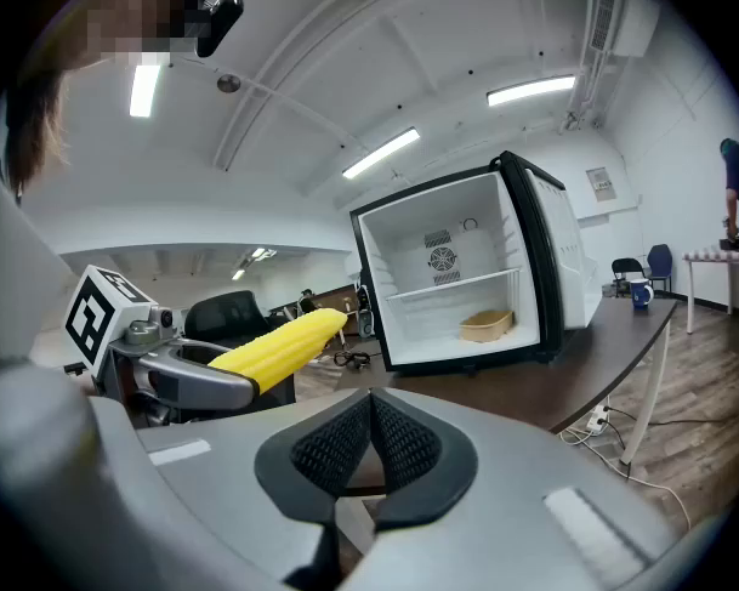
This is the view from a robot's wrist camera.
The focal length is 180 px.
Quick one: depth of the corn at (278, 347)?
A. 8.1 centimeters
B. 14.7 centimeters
B. 14.7 centimeters

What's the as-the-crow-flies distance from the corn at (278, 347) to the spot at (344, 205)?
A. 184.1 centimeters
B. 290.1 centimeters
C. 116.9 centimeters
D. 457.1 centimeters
D. 457.1 centimeters

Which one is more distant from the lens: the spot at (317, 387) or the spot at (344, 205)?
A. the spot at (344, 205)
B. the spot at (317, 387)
A. the spot at (344, 205)

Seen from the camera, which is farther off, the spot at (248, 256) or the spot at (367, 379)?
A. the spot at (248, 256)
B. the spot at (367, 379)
A. the spot at (248, 256)

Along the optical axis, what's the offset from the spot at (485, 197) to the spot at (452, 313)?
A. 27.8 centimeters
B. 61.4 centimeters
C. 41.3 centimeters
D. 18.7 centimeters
D. 18.7 centimeters

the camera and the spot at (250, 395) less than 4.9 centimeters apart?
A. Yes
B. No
B. No

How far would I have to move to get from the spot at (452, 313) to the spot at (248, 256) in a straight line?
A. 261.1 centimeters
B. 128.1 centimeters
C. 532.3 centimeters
C. 532.3 centimeters

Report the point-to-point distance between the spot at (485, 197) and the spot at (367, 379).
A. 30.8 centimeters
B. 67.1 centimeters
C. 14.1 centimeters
B. 67.1 centimeters

